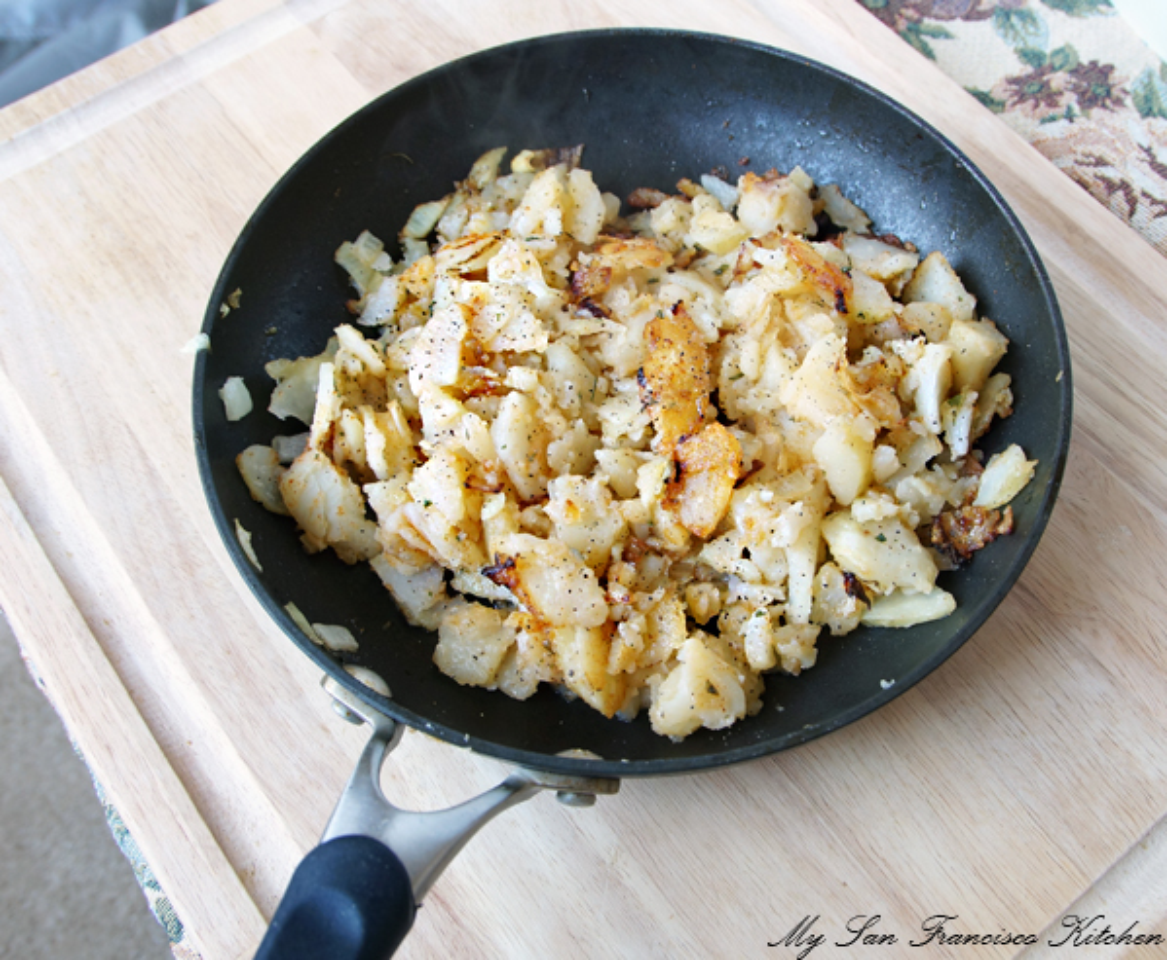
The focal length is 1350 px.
From the image, the width of the pan rim at (684, 760) is estimated at 23.0 centimeters.
Measured across, the browned potato piece at (675, 378) comes to 2.2 centimeters.
Between the pan rim at (684, 760) and the browned potato piece at (675, 378), the nearer to the camera turns out to be the pan rim.
The pan rim at (684, 760) lies at a distance from the browned potato piece at (675, 378) of about 12.1 centimeters.
The metal handle bracket at (431, 824) appears at a camera distance of 34.2 centimeters.
